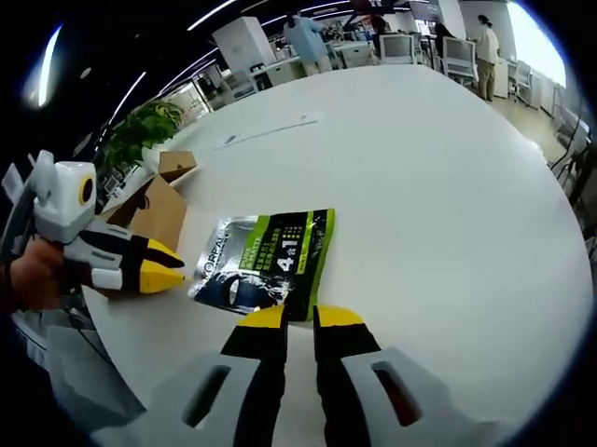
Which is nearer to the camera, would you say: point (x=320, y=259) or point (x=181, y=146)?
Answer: point (x=320, y=259)
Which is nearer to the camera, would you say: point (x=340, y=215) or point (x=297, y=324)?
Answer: point (x=297, y=324)
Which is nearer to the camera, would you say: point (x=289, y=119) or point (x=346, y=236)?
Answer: point (x=346, y=236)
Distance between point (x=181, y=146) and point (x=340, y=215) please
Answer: 83.8 cm
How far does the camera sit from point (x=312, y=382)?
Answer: 11.2 cm
